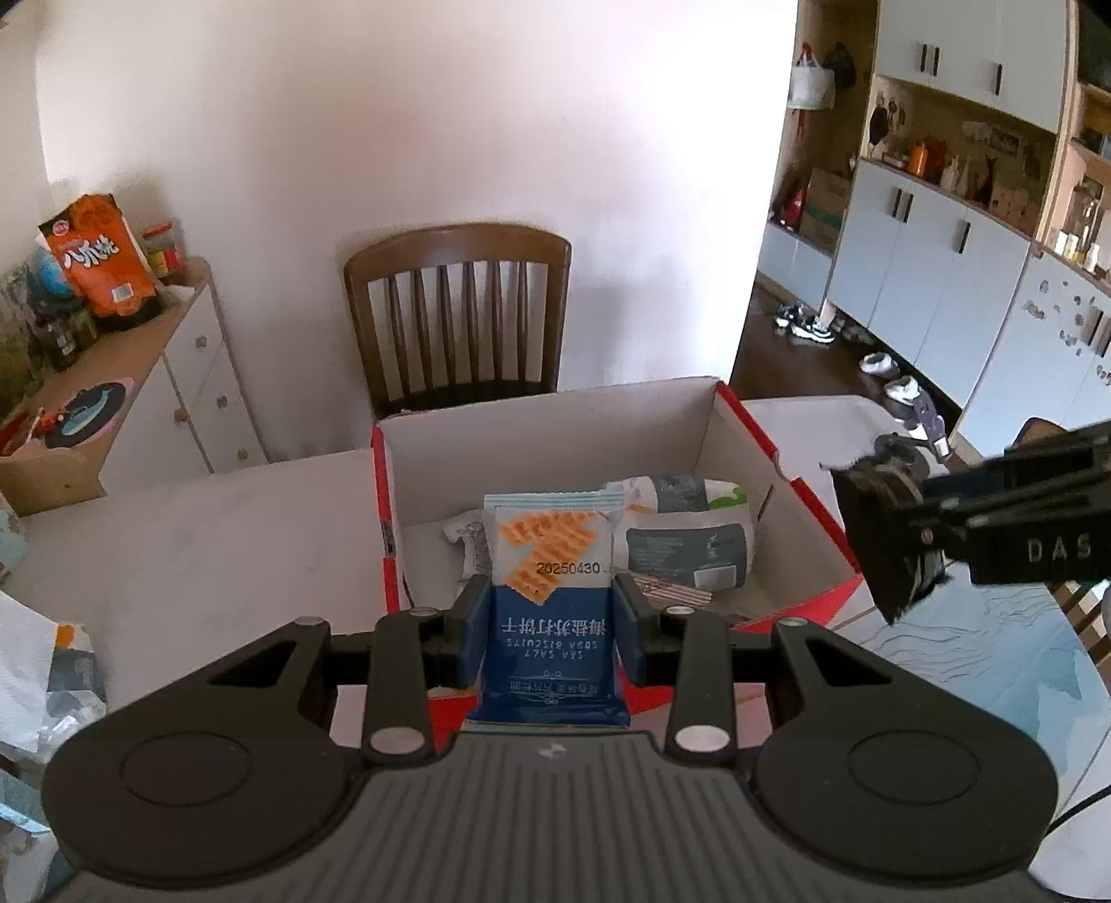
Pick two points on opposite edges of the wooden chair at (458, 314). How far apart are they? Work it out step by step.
Physical size ≈ 44.0 cm
Edges: (354, 332), (566, 297)
Apparent size = √((566 - 354)² + (332 - 297)²) = 215 px
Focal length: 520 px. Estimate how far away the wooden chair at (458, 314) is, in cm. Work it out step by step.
Distance = focal length · physical size / apparent size = 520 · 44.0 / 215 = 106.4 cm
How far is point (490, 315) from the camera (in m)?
1.087
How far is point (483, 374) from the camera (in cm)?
116.9
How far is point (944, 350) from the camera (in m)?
1.721
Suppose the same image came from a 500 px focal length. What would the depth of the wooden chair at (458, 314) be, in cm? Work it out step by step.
Distance = focal length · physical size / apparent size = 500 · 44.0 / 215 = 102.3 cm
